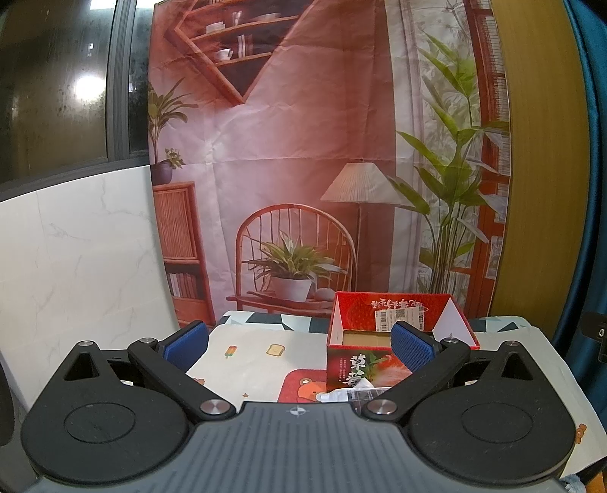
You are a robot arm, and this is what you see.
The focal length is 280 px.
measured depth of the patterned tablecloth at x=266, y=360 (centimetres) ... 63.4
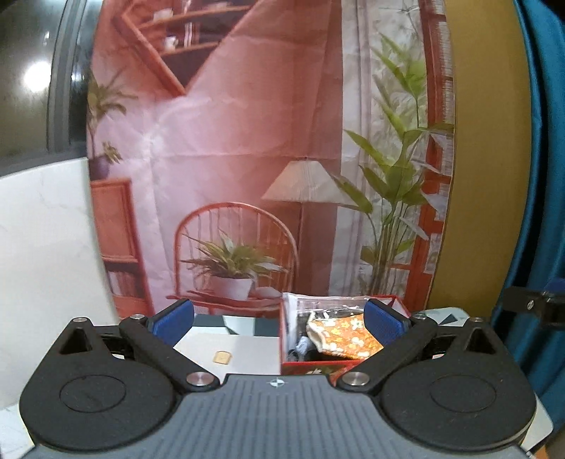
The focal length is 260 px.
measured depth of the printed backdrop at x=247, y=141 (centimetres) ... 67.5
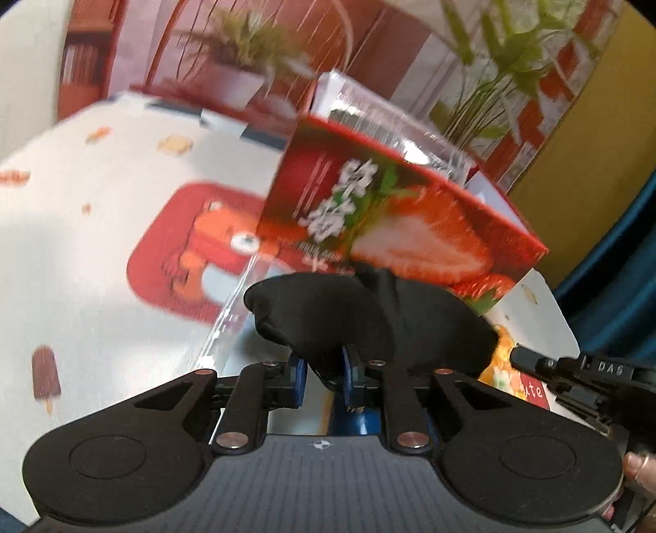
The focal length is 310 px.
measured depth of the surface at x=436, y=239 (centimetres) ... 26.6
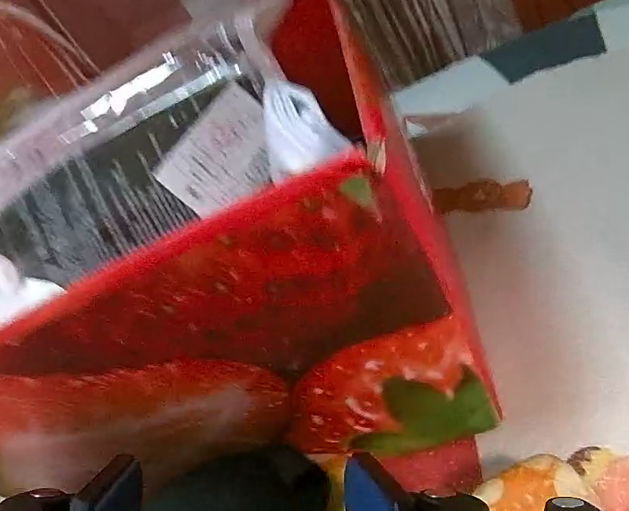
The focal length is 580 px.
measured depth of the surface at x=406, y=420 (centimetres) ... 20.0
